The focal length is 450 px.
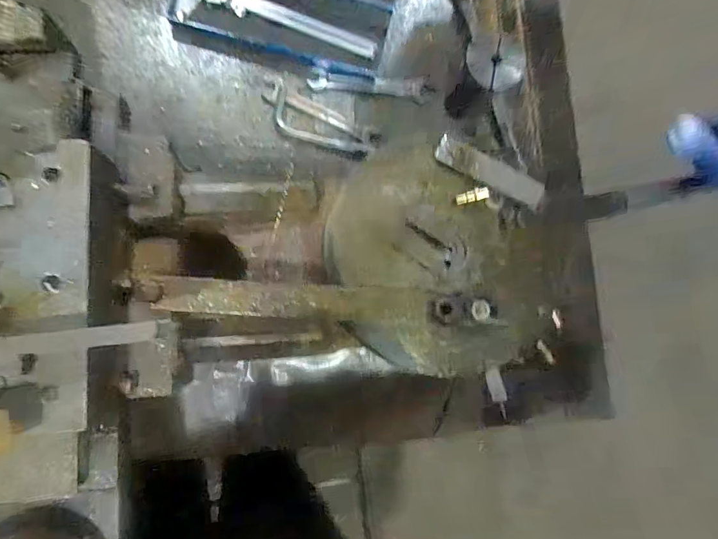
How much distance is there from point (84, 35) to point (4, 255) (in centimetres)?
35.4

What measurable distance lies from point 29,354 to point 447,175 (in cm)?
31.4

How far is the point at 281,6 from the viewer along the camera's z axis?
1.675 ft

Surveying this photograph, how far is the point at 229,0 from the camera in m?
0.497

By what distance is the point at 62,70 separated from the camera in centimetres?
30.7

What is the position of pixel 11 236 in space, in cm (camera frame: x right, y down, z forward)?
(-21.4, -2.0, 25.8)

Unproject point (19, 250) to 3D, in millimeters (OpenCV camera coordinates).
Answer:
(-210, -12, 259)

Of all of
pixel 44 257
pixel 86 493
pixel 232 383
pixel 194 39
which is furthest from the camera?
pixel 194 39

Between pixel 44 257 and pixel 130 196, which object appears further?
pixel 130 196

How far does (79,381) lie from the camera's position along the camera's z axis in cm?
25.4

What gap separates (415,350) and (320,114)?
0.308m

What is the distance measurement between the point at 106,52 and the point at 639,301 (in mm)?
685

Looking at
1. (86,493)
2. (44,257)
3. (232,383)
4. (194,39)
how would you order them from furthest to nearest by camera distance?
(194,39) → (232,383) → (86,493) → (44,257)

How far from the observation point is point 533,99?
541 millimetres

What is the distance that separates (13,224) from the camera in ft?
0.850

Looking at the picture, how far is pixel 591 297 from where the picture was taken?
516 mm

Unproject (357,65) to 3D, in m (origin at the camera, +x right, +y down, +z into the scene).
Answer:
(-0.003, -0.231, 0.517)

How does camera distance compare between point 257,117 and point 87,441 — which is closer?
point 87,441

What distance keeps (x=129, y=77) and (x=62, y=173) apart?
0.278m

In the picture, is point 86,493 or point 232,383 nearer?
point 86,493

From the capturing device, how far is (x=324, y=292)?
0.331 metres

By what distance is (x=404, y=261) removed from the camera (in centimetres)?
35.0

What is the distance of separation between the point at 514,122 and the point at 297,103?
253mm
